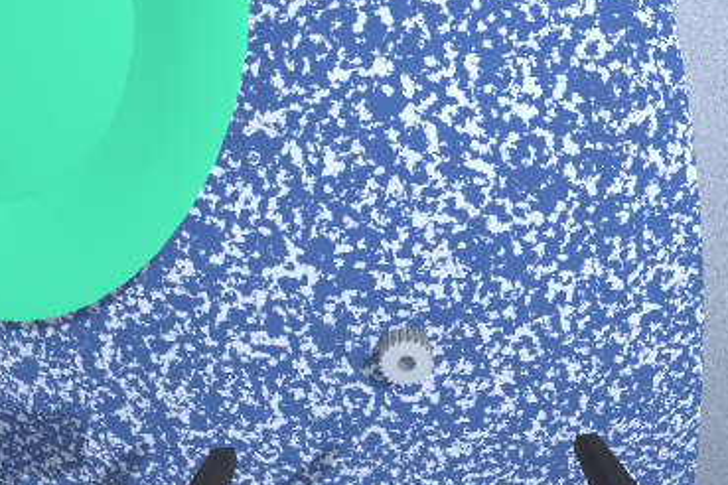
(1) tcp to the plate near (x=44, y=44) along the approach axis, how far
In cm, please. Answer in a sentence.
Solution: The remaining forward travel before the fingers are even with the plate near (x=44, y=44) is 9.8 cm.
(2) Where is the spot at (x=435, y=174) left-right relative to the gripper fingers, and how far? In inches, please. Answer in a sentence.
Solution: Laterally, the spot at (x=435, y=174) lies away from the gripper tips by 0.6 in to the right.
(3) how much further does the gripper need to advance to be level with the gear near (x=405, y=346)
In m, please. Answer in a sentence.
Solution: Ignoring sideways offset, the gear near (x=405, y=346) is ahead of the fingertips along the tool axis by 0.098 m.
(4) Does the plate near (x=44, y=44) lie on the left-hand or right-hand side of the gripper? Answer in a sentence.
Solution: In this image, the plate near (x=44, y=44) sits on the gripper's left.
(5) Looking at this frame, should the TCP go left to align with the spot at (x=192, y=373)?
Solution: yes
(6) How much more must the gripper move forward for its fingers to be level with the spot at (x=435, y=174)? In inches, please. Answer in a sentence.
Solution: For the fingertips to be even with the spot at (x=435, y=174), the arm must advance 4.3 in.
